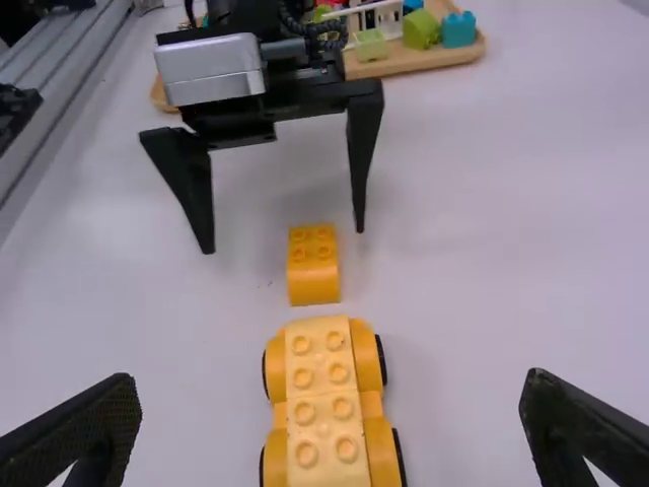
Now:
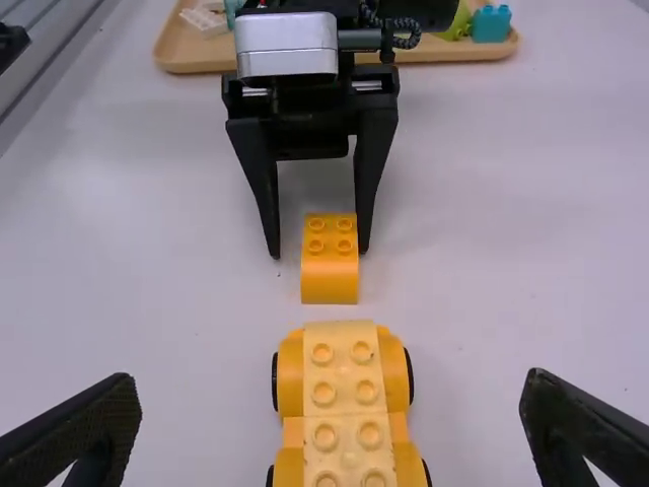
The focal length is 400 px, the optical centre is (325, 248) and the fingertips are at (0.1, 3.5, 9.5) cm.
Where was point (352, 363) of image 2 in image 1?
[326, 350]
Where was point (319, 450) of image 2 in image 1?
[299, 424]
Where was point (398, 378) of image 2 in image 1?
[369, 362]
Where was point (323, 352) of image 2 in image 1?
[302, 343]
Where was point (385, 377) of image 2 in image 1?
[356, 360]
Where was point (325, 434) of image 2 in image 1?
[303, 411]
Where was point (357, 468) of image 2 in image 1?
[330, 435]
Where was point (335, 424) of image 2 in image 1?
[312, 402]
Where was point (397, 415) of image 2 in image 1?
[369, 393]
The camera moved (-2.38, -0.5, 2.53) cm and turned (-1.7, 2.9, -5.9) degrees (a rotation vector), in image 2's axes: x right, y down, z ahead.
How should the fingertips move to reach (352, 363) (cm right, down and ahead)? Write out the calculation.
In image 1: (326, 350)
Lens distortion: small
Without the rotation = (326, 350) rotated by (1.7, -2.9, 5.9) degrees = (296, 336)
Parallax in x = 296 - 352 = -56 px
Pixels from centre = 296 - 325 = -29 px
Depth = (focal length × move right - pixels from centre × move ahead) / parallax = (400 × (-2.38) - (-29) × 2.53) / (-56) = (-952 - (-73.37)) / (-56) = -878.63 / (-56) = 15.7 cm
Right of the camera = (x - centre x) × depth / focal length = (352 - 325) × 15.7 / 400 = 1.1 cm
Down from the camera = (y - centre y) × depth / focal length = (363 - 248) × 15.7 / 400 = 4.5 cm
Offset = (right, down, depth) - fingertips = (1.1, 4.5, 15.7) - (0.1, 3.5, 9.5) = (1.0, 1.0, 6.2) cm
Between the fingers? no
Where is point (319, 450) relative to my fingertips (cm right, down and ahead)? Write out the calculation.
In image 1: (299, 424)
Lens distortion: small
Without the rotation = (299, 424) rotated by (1.7, -2.9, 5.9) degrees = (262, 406)
Parallax in x = 262 - 319 = -57 px
Pixels from centre = 262 - 325 = -63 px
Depth = (focal length × move right - pixels from centre × move ahead) / parallax = (400 × (-2.38) - (-63) × 2.53) / (-57) = (-952 - (-159.39)) / (-57) = -792.61 / (-57) = 13.9 cm
Right of the camera = (x - centre x) × depth / focal length = (319 - 325) × 13.9 / 400 = -0.2 cm
Down from the camera = (y - centre y) × depth / focal length = (450 - 248) × 13.9 / 400 = 7.0 cm
Offset = (right, down, depth) - fingertips = (-0.2, 7.0, 13.9) - (0.1, 3.5, 9.5) = (-0.3, 3.5, 4.4) cm
Between the fingers? no
